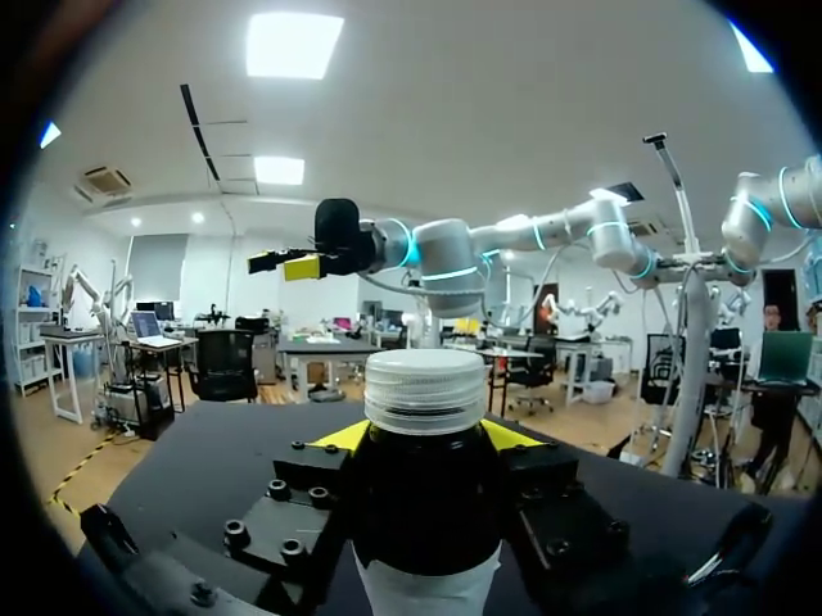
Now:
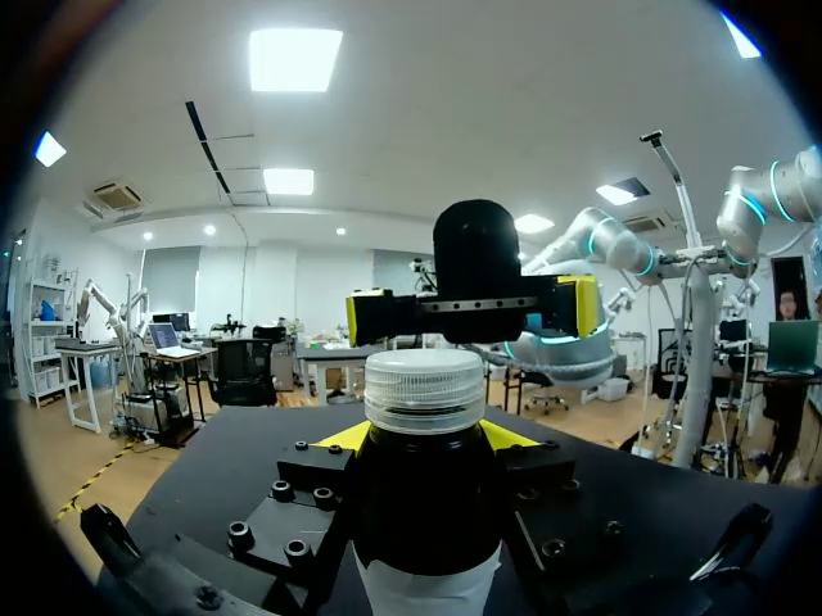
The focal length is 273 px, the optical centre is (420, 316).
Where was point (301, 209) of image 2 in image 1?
[290, 199]
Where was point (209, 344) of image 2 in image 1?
[193, 334]
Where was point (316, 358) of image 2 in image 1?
[299, 352]
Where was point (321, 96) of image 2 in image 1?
[317, 84]
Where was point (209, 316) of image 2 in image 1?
[194, 305]
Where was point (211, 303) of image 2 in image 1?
[196, 292]
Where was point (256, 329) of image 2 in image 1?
[239, 320]
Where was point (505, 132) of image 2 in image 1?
[501, 130]
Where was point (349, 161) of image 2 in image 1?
[341, 151]
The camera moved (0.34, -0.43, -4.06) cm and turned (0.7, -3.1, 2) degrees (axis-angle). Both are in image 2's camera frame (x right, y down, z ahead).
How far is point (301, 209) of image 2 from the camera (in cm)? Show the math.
In image 1: (290, 199)
Lens distortion: too large to triangulate
Depth ≈ 288.0 cm
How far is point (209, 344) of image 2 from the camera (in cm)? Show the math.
In image 1: (193, 334)
Lens distortion: too large to triangulate
Depth ≈ 309.3 cm
